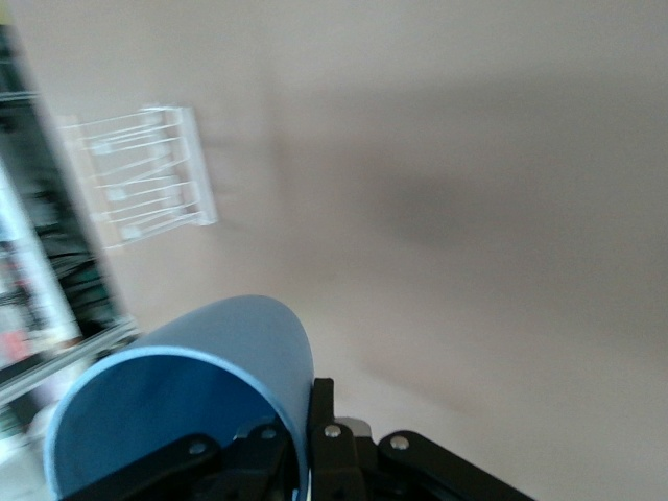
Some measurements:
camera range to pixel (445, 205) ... 48.3 centimeters.
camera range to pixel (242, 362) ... 11.7 centimeters.
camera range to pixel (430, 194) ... 48.9 centimeters.
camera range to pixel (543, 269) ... 43.7 centimeters.
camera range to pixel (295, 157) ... 61.0 centimeters.
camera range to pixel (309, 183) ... 61.4 centimeters.
